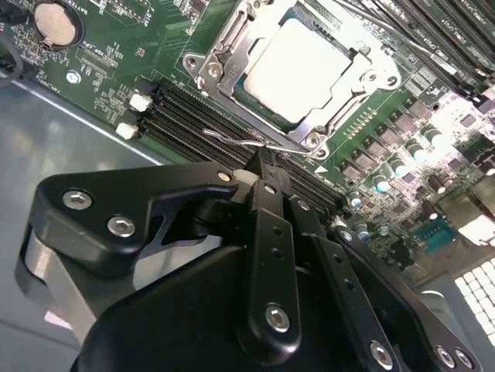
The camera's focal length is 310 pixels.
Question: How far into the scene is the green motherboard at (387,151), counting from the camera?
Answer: approx. 19 centimeters

